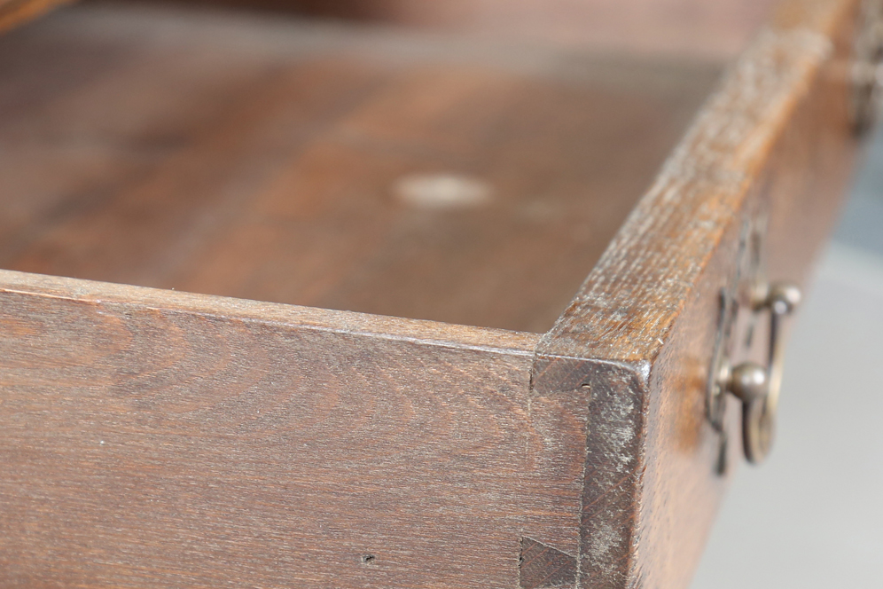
Question: Where along the depth axis is the brass hardware at pixel <756, 375>, counting from the camera?
A) 915 mm
B) 621 mm
C) 422 mm
D) 286 mm
Answer: B) 621 mm

